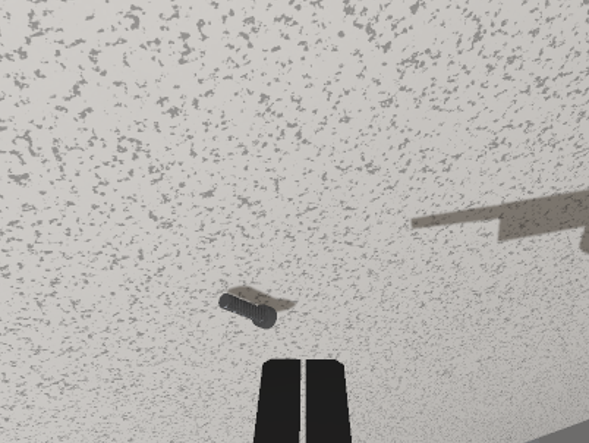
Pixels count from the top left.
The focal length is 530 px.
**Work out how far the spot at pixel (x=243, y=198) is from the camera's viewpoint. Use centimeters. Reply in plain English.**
Approximately 11 centimetres.

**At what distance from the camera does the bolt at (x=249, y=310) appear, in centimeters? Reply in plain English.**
That's 14 centimetres.

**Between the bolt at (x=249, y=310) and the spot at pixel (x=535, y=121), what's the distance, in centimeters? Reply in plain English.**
It's about 8 centimetres.

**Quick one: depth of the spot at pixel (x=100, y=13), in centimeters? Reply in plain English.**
I'd estimate 7 centimetres.

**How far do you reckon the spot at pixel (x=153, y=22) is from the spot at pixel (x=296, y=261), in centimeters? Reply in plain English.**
Around 7 centimetres, point to point.

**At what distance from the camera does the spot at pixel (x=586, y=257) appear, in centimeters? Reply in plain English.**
About 18 centimetres.

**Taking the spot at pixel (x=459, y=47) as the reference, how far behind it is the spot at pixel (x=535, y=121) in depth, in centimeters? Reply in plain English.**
Around 2 centimetres deeper.

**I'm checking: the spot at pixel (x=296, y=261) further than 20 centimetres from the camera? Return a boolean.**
false

